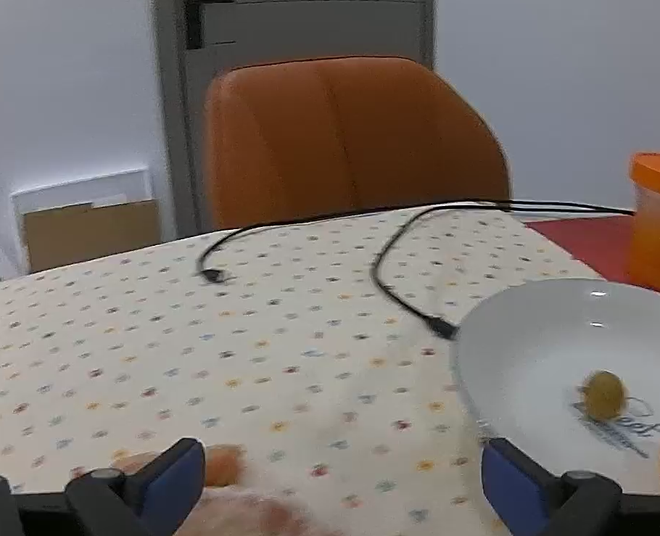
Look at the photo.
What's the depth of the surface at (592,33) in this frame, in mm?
1020 mm.

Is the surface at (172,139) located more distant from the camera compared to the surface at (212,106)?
Yes.

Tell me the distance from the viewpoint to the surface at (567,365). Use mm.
315 mm.

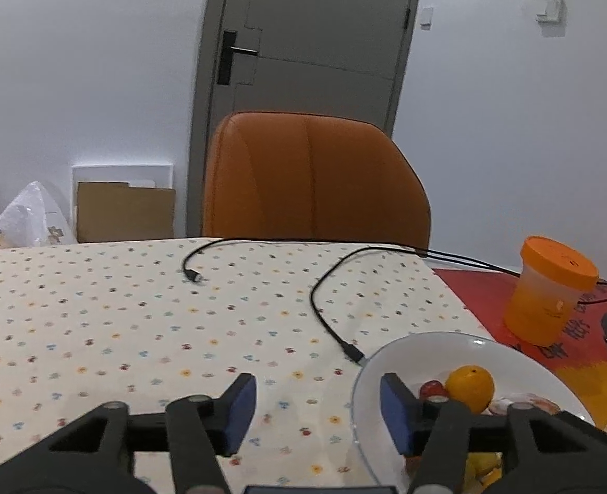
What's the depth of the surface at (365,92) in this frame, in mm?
1648 mm.

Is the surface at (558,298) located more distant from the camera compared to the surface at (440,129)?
No.

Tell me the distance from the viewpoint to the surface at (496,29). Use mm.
1026 mm.

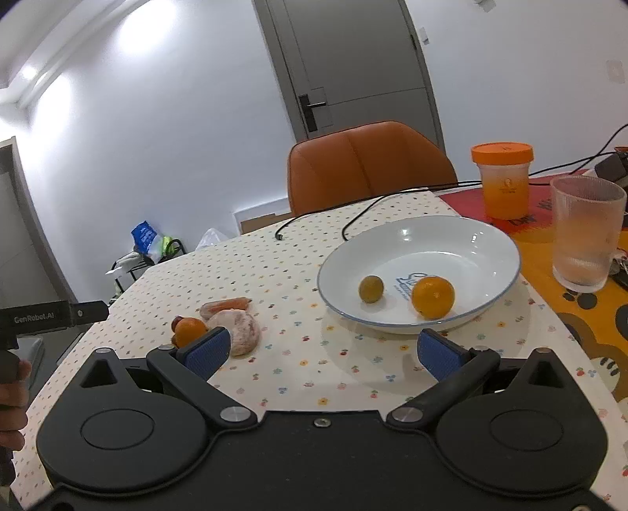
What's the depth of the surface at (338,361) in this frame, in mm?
246 mm.

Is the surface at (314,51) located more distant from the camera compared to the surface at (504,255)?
Yes.

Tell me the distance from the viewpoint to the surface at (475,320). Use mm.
237 mm.

